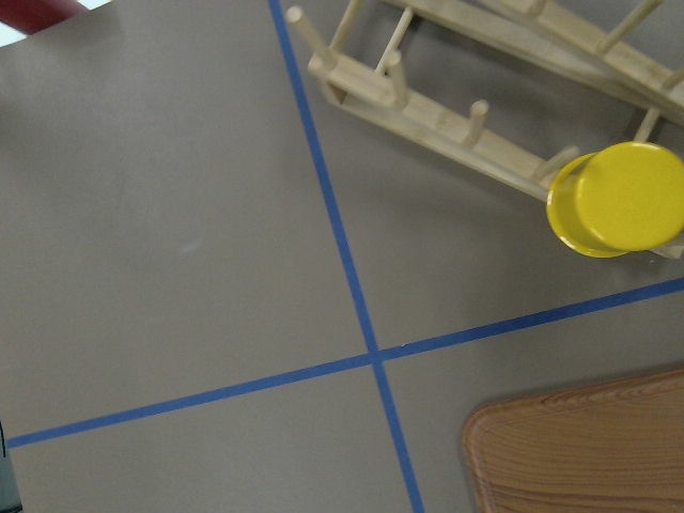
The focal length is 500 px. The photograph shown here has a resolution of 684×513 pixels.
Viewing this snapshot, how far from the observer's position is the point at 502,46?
399mm

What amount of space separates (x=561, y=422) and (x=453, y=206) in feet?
0.641

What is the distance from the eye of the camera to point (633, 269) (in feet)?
1.311

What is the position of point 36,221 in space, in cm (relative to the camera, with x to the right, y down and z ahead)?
(-31.4, -3.8, 51.0)

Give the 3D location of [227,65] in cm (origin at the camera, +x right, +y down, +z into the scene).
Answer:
(-10.8, -18.1, 46.5)

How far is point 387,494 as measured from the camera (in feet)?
1.442

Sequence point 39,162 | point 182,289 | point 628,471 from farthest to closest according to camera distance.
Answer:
point 39,162 > point 182,289 > point 628,471

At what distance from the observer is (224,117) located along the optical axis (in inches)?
18.37

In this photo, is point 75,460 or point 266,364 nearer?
point 266,364

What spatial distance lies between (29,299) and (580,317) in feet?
1.744

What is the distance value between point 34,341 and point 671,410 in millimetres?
590

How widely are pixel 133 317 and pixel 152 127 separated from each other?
0.614 feet

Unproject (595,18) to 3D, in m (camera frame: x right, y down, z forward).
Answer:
(0.206, -0.194, 0.400)

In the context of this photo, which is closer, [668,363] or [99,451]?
[668,363]

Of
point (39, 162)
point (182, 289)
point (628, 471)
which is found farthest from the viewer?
point (39, 162)

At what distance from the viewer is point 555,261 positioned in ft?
1.346

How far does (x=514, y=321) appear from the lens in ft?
1.371

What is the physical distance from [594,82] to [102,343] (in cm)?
50.4

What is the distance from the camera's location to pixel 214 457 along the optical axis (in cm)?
47.4

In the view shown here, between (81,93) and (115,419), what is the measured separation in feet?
1.079

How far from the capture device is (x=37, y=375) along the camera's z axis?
51.2 centimetres

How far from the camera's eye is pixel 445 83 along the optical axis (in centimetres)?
42.4

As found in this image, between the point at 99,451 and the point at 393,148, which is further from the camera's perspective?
the point at 99,451
